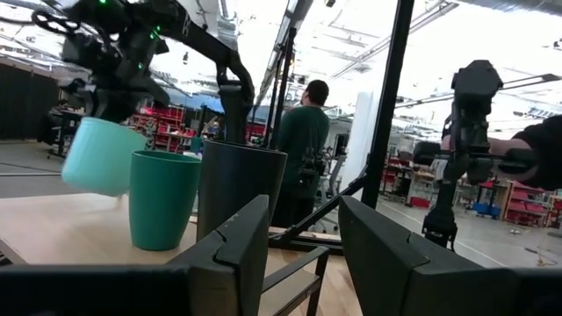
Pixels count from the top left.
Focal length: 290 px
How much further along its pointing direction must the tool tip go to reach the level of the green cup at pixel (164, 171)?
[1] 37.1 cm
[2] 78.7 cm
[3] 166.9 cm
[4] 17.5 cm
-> 4
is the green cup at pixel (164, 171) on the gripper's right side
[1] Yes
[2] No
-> 2
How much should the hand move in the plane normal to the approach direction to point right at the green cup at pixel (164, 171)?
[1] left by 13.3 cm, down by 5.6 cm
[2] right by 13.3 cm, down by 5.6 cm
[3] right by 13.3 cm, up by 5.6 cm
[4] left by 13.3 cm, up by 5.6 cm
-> 1
